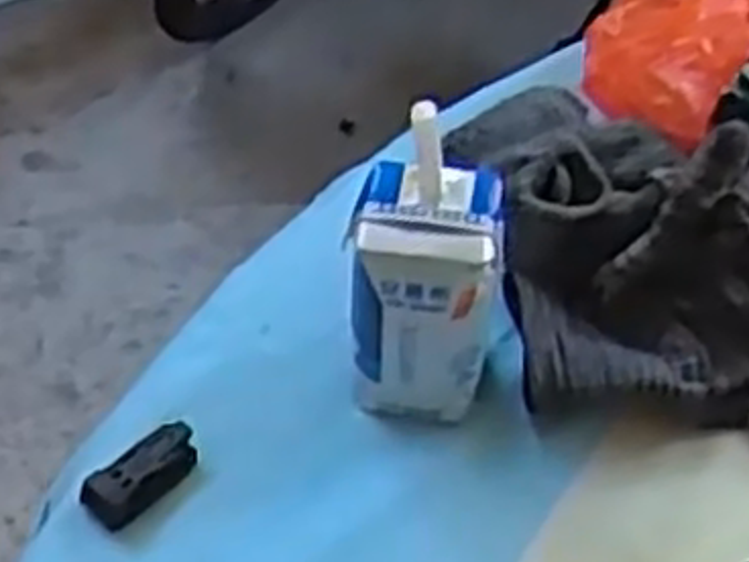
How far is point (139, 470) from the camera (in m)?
0.545
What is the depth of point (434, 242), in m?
0.506
